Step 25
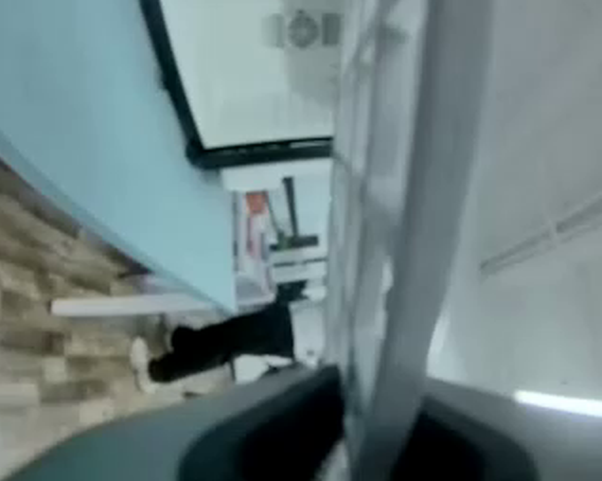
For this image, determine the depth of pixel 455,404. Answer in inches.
Pixel 455,404 sits about 2.6 inches away.
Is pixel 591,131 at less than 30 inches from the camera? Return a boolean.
False
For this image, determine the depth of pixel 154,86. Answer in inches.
About 18.5 inches.
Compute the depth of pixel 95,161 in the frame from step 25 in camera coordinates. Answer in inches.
I'd say 12.5 inches.
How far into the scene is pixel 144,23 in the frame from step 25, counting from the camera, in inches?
About 16.0 inches.
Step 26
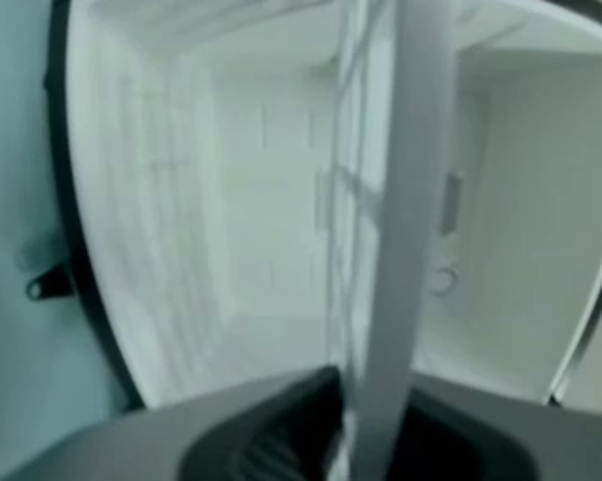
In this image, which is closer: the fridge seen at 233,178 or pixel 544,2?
Closer: pixel 544,2
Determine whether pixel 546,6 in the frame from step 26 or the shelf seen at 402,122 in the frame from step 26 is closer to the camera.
The shelf seen at 402,122 in the frame from step 26 is closer to the camera.
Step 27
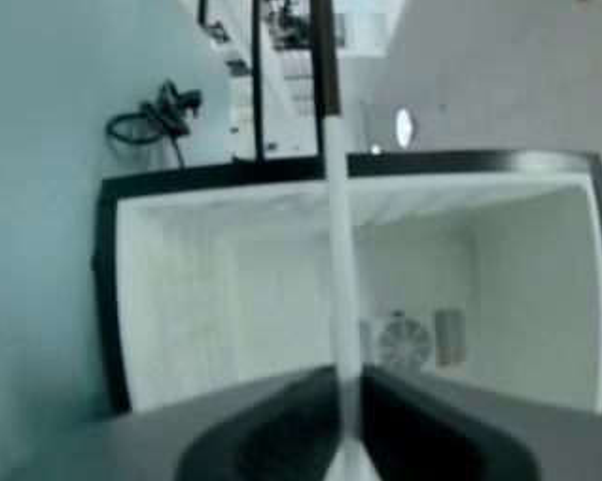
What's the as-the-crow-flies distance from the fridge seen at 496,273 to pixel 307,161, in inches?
I get 11.3 inches.
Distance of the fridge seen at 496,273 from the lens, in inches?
That's 12.3 inches.
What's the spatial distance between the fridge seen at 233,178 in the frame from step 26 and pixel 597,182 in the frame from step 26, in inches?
Just about 15.1 inches.
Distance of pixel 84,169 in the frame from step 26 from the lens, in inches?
Around 6.6 inches.
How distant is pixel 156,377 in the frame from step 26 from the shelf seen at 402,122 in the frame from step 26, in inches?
Roughly 11.8 inches in a straight line.
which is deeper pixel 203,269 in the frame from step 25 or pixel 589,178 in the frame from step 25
Pixel 589,178 in the frame from step 25, it's more distant.
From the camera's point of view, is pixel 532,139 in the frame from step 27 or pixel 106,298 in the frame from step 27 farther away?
Pixel 532,139 in the frame from step 27 is further.
